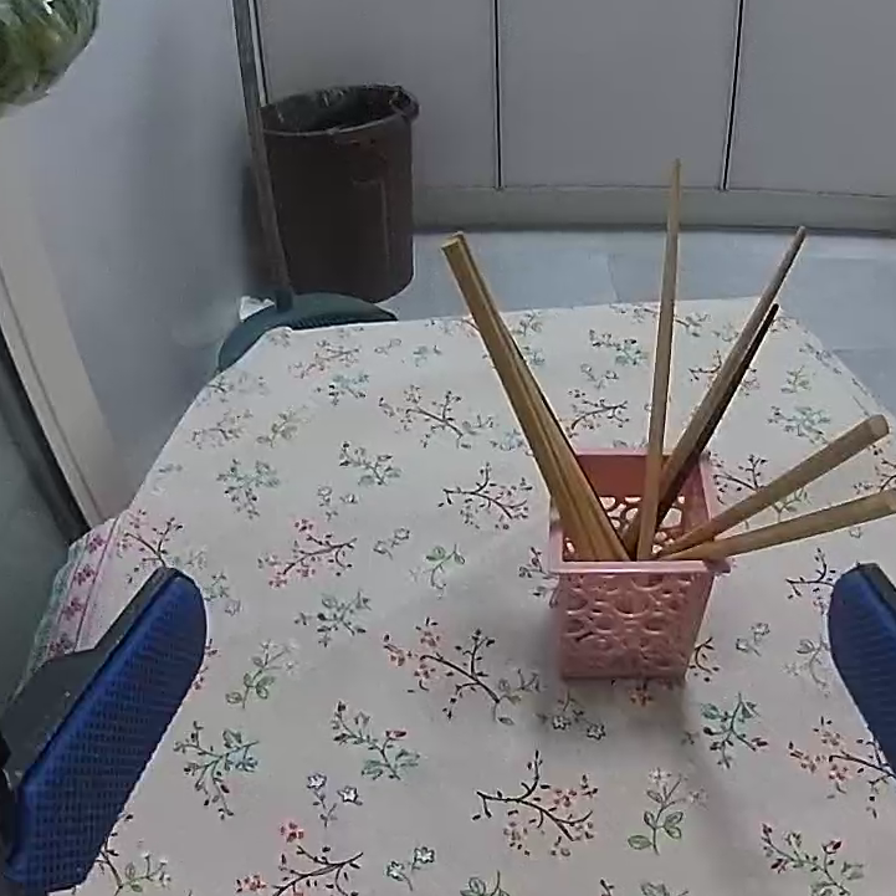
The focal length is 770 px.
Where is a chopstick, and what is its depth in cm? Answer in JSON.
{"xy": [656, 472], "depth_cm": 36.5}
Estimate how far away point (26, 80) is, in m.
0.248
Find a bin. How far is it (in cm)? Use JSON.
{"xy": [338, 147], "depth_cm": 101.0}
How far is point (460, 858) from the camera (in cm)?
29.2
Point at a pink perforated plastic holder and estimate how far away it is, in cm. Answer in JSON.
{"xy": [629, 618], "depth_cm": 34.1}
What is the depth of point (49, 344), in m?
0.451
